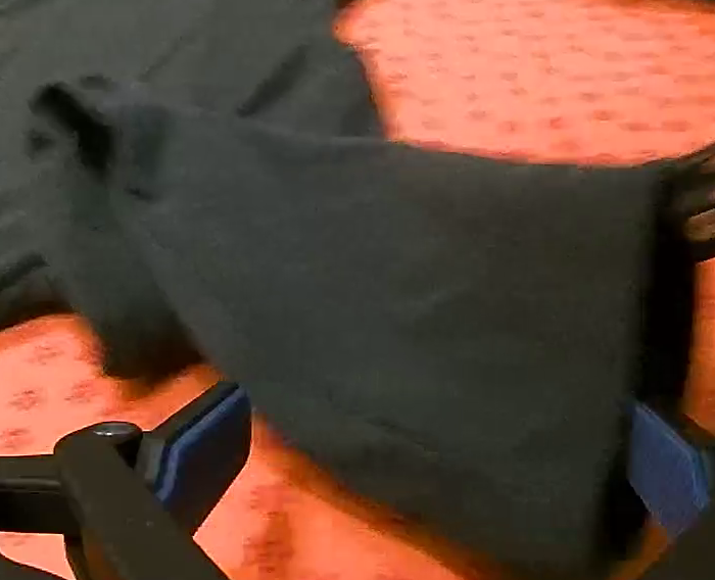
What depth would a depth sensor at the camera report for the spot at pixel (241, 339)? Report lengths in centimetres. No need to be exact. 19 cm
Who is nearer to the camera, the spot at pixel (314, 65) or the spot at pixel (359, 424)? The spot at pixel (359, 424)
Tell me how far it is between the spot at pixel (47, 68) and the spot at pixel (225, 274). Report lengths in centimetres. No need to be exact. 31 cm
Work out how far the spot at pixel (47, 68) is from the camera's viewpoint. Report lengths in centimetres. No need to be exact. 43 cm
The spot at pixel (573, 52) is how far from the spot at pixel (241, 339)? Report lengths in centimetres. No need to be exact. 26 cm
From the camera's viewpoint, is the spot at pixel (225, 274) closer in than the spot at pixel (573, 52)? Yes
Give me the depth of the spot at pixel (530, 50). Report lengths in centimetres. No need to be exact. 37 cm
